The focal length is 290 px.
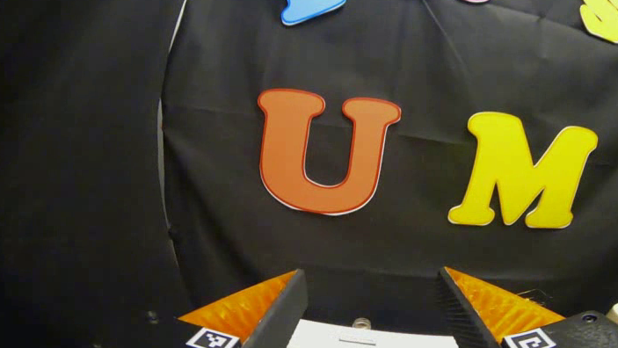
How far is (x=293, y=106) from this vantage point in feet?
1.918

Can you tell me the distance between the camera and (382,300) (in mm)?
597

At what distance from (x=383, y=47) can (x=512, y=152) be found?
0.375 meters

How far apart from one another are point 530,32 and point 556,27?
81 mm

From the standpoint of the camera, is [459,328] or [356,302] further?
[356,302]

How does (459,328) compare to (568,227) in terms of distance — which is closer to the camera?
(459,328)

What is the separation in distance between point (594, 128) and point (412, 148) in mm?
446

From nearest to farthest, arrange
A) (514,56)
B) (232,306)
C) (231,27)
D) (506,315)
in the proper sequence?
(506,315) → (232,306) → (514,56) → (231,27)

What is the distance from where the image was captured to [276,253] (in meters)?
0.640

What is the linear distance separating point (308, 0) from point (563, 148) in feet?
2.293

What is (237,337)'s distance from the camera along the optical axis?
0.278ft

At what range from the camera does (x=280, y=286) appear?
0.132 meters

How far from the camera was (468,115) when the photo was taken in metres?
0.485

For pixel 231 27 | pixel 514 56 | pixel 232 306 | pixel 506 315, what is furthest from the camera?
pixel 231 27

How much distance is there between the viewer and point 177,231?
68.7 cm

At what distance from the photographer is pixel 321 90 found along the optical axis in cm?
57.0

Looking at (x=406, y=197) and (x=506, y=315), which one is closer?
(x=506, y=315)

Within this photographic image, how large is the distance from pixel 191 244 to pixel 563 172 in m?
0.940

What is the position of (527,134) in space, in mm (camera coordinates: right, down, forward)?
(442, -89, 444)

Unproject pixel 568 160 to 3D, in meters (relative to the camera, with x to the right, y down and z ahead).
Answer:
(0.550, -0.022, 0.413)

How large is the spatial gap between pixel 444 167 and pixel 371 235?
0.754 ft

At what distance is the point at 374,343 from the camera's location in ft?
0.562

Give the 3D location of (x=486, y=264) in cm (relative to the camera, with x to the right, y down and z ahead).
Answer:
(39.3, 25.4, 52.5)
